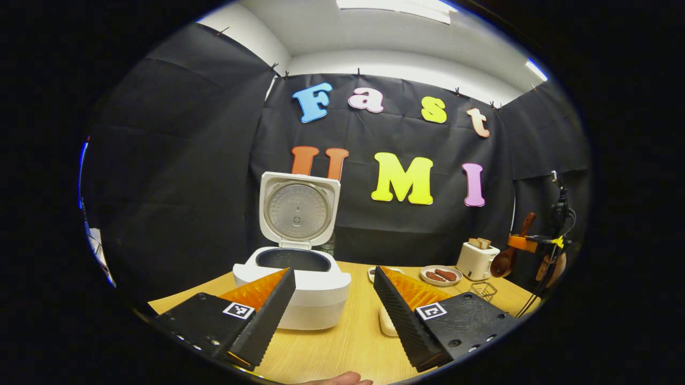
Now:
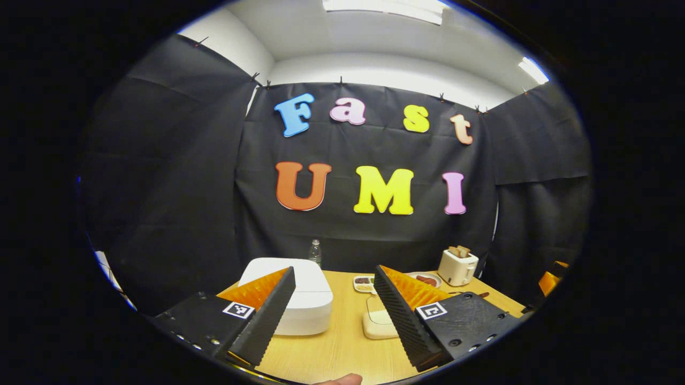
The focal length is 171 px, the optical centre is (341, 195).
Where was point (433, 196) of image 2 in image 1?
[453, 187]
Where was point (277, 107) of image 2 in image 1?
[295, 94]
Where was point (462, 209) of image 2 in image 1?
[481, 202]
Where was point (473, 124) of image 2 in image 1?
[489, 118]
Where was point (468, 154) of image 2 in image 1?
[486, 147]
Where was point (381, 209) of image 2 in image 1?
[400, 198]
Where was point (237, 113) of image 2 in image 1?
[255, 99]
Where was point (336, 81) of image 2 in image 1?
[353, 72]
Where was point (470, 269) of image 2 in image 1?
[491, 261]
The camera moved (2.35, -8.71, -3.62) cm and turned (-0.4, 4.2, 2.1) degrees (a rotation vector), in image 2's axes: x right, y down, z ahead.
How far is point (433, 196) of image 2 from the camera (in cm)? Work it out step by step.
Match in image 1: (453, 187)
Lens distortion: too large to triangulate
Depth by eye ≈ 85.7 cm
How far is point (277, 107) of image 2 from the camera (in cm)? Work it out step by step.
Match in image 1: (295, 94)
Lens distortion: too large to triangulate
Depth by eye ≈ 92.2 cm
